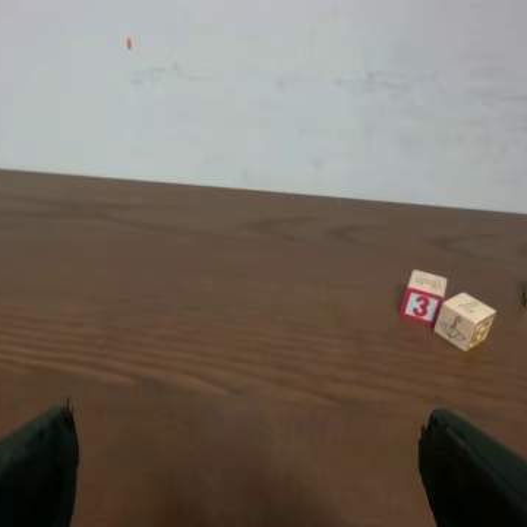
Depth-wise, along the approach, the number-four block seen at (425, 294) lies in front of the fingers by two hundred sixty-five millimetres.
To be in line with the number-four block seen at (425, 294), the fingertips should slide one hundred forty-one millimetres right.
